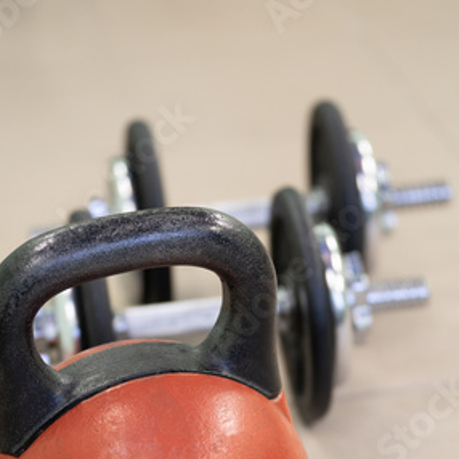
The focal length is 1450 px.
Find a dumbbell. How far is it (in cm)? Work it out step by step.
Location: (304, 307)
Endpoints: (37, 329), (429, 291)
Size in the image = sqrt((429 - 37)**2 + (329 - 291)**2) = 394 px
Real size ~ 30.5 cm
Depth = focal length * real size / size in the image = 1450 * 30.5 / 394 = 112.2 cm
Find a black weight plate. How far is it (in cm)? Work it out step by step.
Location: (307, 305)
Endpoints: (288, 188), (318, 418)
Size in the image = sqrt((318 - 288)**2 + (418 - 188)**2) = 232 px
Real size ~ 17.8 cm
Depth = focal length * real size / size in the image = 1450 * 17.8 / 232 = 111.2 cm
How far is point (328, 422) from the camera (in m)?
1.19
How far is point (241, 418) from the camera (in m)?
0.84
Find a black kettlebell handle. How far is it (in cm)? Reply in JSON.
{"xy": [124, 363], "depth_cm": 85.1}
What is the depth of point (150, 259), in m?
0.81
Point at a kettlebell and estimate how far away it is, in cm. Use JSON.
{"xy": [145, 456], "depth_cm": 81.3}
